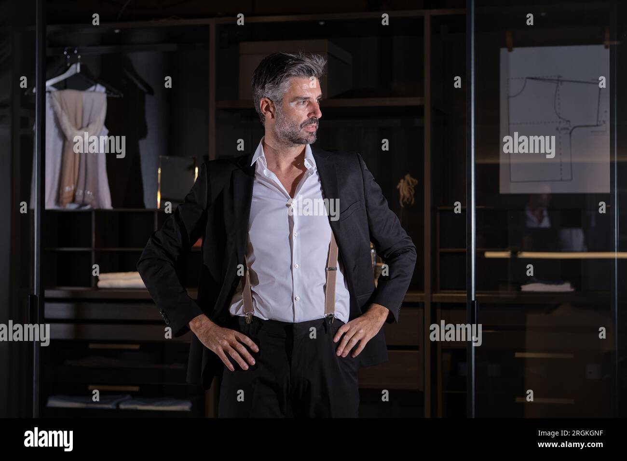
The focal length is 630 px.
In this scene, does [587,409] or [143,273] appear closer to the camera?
[143,273]

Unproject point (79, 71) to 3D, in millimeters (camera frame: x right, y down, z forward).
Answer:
(-1390, -943, 3738)

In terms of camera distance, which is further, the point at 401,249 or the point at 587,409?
the point at 587,409

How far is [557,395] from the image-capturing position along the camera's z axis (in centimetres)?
319

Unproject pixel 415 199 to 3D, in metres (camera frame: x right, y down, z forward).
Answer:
(0.59, -0.18, 3.66)

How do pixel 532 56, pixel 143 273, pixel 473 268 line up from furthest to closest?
pixel 532 56 > pixel 473 268 > pixel 143 273

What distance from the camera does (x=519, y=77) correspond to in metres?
3.40

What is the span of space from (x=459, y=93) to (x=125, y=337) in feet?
7.81

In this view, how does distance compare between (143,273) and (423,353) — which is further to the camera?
(423,353)

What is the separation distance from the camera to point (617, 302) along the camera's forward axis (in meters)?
2.86

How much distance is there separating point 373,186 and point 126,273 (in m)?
1.92

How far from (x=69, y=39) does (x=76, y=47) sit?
12 cm

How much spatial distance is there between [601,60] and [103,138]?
280 centimetres

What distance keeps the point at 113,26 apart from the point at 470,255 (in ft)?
7.83

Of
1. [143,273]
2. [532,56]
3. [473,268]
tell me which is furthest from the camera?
[532,56]

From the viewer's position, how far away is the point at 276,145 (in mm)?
2311

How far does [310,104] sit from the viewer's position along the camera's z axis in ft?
7.50

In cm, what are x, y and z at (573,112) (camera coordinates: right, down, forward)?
(133, -61, 322)

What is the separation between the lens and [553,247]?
332 centimetres

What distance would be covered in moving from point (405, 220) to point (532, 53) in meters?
1.13

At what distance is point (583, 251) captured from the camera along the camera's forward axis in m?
3.28

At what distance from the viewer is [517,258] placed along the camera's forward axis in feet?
11.0

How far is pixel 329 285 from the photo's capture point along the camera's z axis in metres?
2.13
